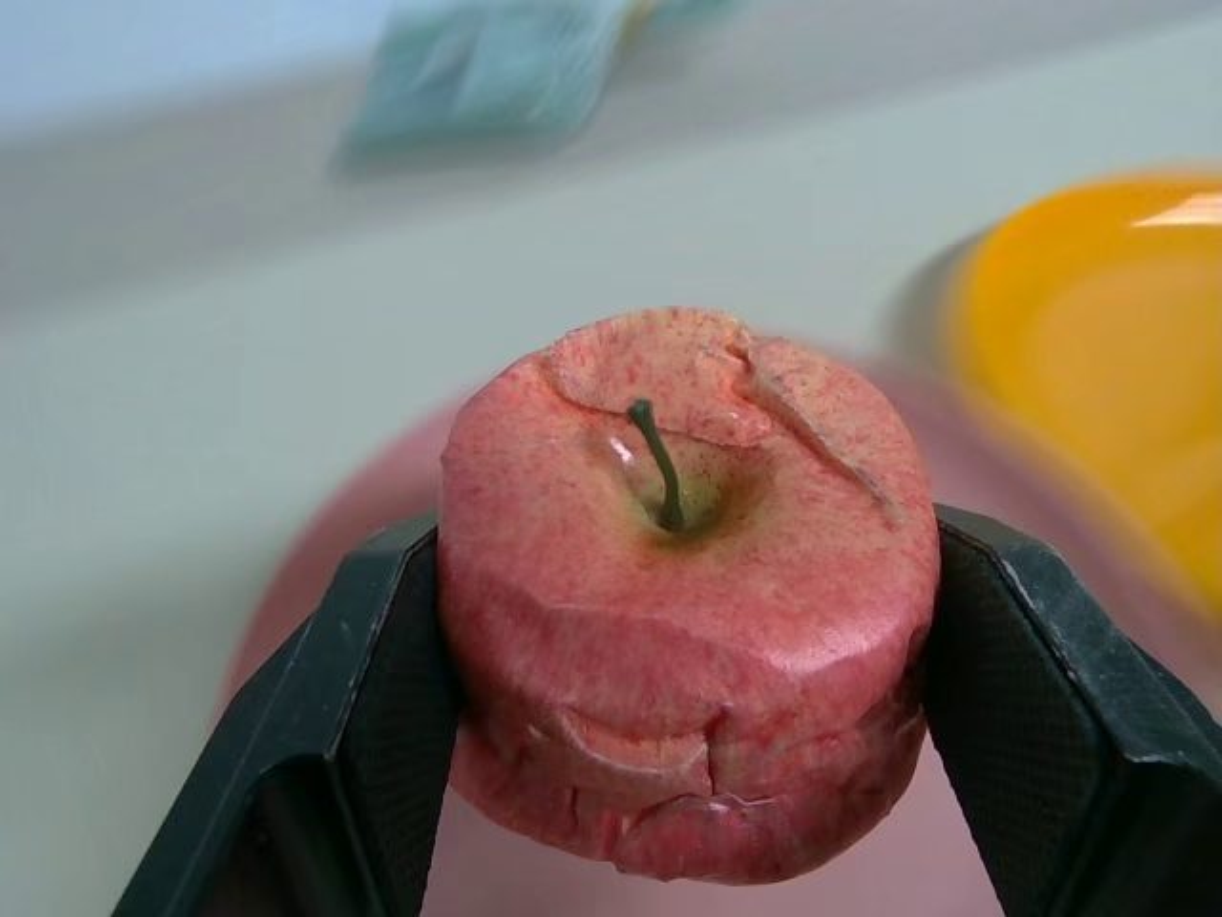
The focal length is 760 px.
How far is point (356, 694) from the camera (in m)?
0.062
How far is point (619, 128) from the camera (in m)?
0.332
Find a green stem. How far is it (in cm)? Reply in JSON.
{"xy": [642, 409], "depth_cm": 9.1}
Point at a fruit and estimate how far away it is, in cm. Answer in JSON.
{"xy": [697, 692], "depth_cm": 6.7}
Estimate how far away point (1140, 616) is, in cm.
15.4
